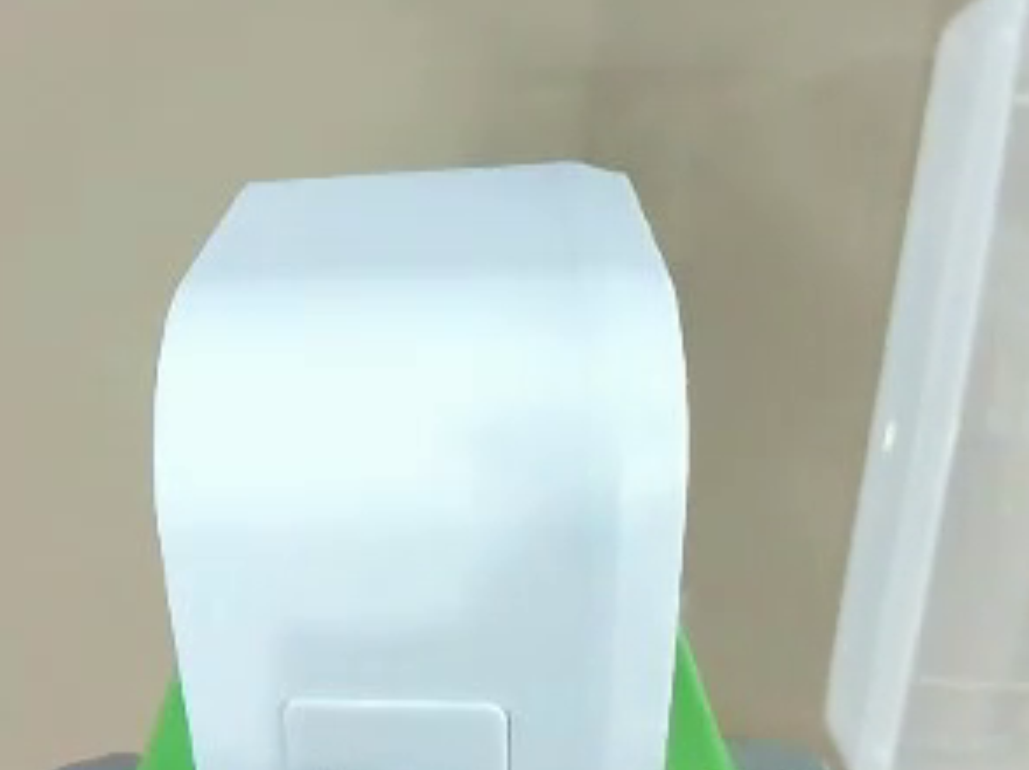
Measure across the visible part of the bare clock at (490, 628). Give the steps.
Physical size ≈ 4.3 cm
Edge pixels: (173, 628), (677, 628)
Apparent size = 677 - 173 = 504 px
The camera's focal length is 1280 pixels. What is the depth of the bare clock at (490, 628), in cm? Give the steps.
Distance = focal length × physical size / apparent size = 1280 × 4.3 / 504 = 10.9 cm
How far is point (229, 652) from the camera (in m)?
0.11
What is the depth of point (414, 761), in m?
0.11
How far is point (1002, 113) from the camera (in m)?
0.36
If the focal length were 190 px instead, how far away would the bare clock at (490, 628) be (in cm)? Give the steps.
Distance = focal length × physical size / apparent size = 190 × 4.3 / 504 = 1.6 cm
